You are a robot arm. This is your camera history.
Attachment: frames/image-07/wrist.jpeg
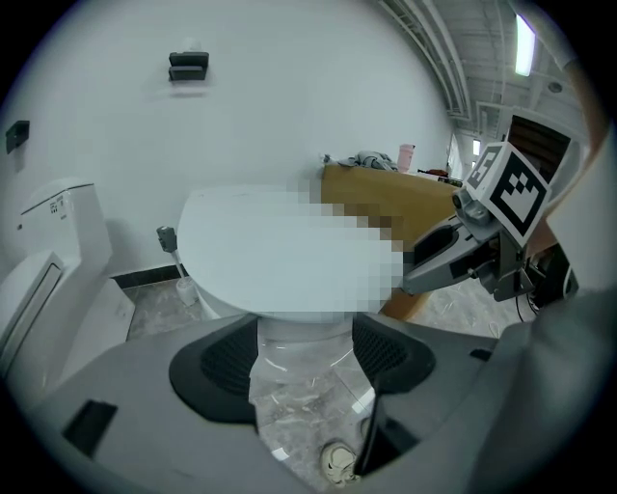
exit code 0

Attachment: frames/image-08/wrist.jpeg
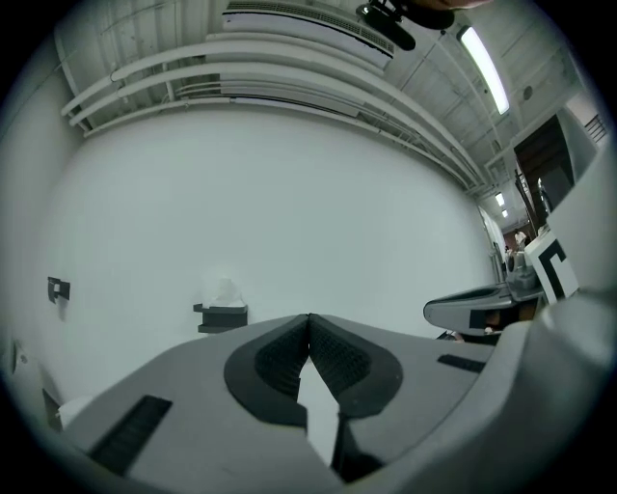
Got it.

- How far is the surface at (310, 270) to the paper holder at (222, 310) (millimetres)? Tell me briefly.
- I get 370 millimetres.
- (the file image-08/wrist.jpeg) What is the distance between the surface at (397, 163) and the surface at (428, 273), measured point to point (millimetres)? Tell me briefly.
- Just about 1072 millimetres.
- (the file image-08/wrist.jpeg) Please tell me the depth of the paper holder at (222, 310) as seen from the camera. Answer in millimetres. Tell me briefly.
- About 397 millimetres.
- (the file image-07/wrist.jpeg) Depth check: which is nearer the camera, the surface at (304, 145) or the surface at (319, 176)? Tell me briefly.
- It looks like the surface at (304, 145) is nearer.
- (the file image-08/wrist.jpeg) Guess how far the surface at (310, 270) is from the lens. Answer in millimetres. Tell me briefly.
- 619 millimetres, roughly.
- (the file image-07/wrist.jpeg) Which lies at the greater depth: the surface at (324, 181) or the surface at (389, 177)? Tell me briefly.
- The surface at (324, 181) is the farther one.
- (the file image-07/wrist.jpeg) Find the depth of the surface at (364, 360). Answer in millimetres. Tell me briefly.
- Somewhere near 70 millimetres.
